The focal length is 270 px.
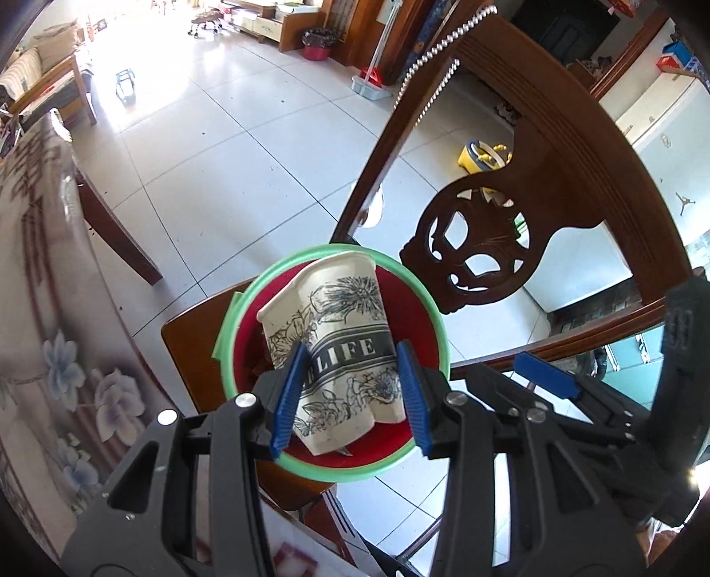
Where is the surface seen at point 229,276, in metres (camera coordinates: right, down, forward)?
(-0.450, -0.007, 0.927)

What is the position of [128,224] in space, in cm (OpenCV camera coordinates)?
(-96.8, -23.4, 86.3)

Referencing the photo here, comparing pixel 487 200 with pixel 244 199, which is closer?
pixel 487 200

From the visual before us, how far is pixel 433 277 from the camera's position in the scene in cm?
40.6

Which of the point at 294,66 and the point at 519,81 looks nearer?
the point at 519,81

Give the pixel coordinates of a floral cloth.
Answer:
[48,310]

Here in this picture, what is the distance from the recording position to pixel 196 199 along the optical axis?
3.267ft

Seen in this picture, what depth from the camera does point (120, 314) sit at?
0.74 m

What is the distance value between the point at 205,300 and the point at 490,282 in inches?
18.88

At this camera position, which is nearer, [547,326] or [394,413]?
[394,413]

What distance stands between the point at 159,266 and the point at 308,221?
64.0 centimetres

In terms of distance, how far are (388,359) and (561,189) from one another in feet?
0.90

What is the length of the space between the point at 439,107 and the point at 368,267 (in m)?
2.23

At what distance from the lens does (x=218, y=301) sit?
46.3 centimetres

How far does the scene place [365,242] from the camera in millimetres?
1141

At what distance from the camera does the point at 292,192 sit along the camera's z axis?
3.716ft

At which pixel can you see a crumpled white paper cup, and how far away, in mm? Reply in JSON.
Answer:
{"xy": [337, 328], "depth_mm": 112}

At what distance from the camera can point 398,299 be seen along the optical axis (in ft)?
1.12

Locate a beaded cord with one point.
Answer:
[425, 58]

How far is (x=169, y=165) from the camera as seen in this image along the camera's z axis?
102.0 centimetres

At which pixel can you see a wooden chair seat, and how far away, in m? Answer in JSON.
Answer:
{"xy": [191, 328], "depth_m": 0.437}
